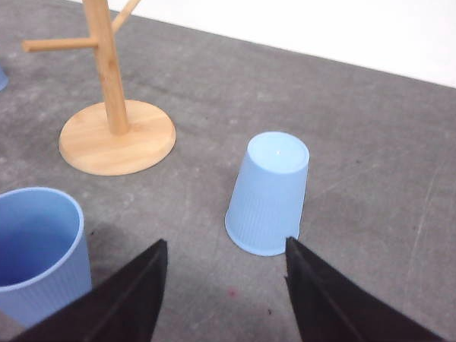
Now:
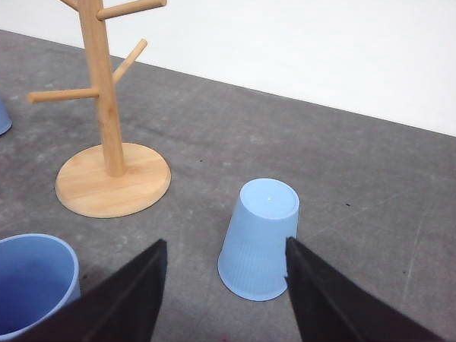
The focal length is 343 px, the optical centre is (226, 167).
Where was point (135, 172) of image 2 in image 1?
[139, 129]
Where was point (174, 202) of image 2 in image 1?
[180, 160]
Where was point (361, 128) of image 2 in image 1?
[373, 83]
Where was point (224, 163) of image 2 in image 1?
[230, 121]
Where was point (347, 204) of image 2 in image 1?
[357, 161]
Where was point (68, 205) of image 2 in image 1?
[72, 163]
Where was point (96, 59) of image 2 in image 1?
[93, 5]
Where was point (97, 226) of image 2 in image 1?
[103, 184]
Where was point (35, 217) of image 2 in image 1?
[40, 175]
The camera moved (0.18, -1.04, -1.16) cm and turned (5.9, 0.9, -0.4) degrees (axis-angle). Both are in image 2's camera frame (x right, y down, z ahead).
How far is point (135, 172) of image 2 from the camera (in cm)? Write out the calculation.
Match in image 1: (139, 129)
Lens distortion: small
Corrected for the turn = (139, 129) rotated by (-5.9, -0.9, 0.4) degrees = (134, 164)
Disparity in y = 164 - 172 = -8 px, too small to triangulate
Depth by eye ~ 48.1 cm
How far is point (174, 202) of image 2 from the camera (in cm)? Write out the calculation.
Match in image 1: (180, 160)
Lens distortion: small
Corrected for the turn = (180, 160) rotated by (-5.9, -0.9, 0.4) degrees = (174, 195)
Disparity in y = 195 - 202 = -7 px, too small to triangulate
Depth by eye ~ 45.8 cm
